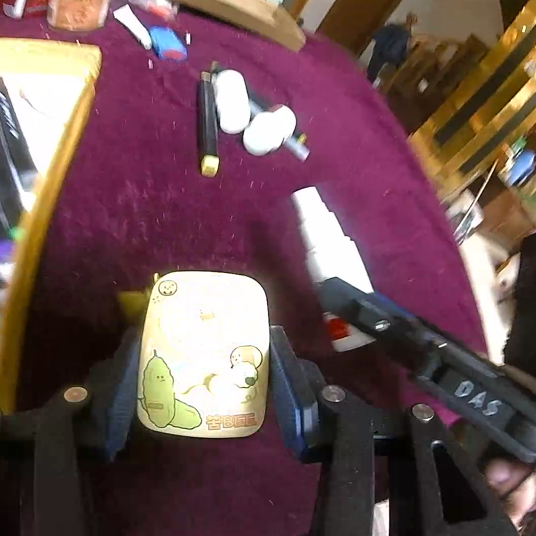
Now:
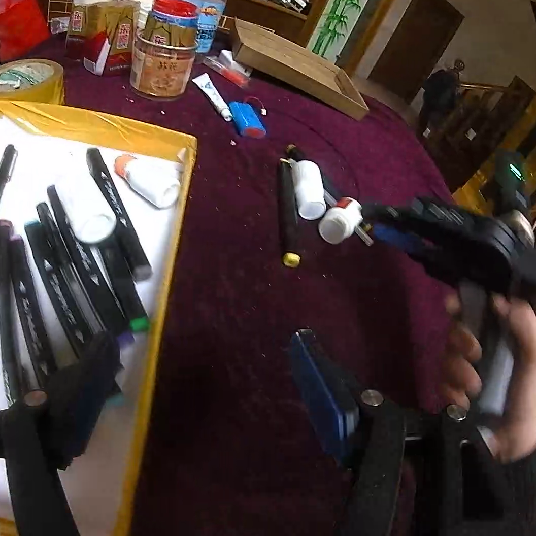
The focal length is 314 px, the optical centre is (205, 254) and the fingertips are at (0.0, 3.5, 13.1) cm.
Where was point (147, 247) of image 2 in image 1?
[37, 156]
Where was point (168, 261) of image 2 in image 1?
[59, 167]
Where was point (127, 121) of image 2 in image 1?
[31, 43]
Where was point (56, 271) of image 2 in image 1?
out of view
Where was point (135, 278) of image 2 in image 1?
[21, 185]
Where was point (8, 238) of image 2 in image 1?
out of view
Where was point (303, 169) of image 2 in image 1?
[225, 79]
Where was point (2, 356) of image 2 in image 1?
out of view
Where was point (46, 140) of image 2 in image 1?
out of view
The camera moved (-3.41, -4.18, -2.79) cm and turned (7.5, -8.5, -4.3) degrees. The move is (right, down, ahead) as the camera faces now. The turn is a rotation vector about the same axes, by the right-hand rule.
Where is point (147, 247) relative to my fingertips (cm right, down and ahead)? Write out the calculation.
Match in image 1: (37, 156)
Lens distortion: too large to triangulate
Depth by eye ≈ 23.5 cm
Right of the camera = (x - centre x) * depth / focal length = (147 - 205) * 23.5 / 314 = -4.3 cm
Down from the camera = (y - centre y) * depth / focal length = (247 - 254) * 23.5 / 314 = -0.5 cm
Offset = (right, down, depth) - fingertips = (-4.3, -0.5, 23.5) - (0.0, 3.5, 13.1) = (-4.3, -4.0, 10.4) cm
Would closing now pinch that exact spot? no
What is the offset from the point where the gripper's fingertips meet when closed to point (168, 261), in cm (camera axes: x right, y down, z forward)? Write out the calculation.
Match in image 1: (59, 167)
Lens distortion: too large to triangulate
Depth by eye ≈ 18.8 cm
Right of the camera = (x - centre x) * depth / focal length = (168 - 205) * 18.8 / 314 = -2.2 cm
Down from the camera = (y - centre y) * depth / focal length = (261 - 254) * 18.8 / 314 = 0.4 cm
Offset = (right, down, depth) - fingertips = (-2.2, 0.4, 18.8) - (0.0, 3.5, 13.1) = (-2.2, -3.1, 5.7) cm
Would closing now pinch that exact spot? no
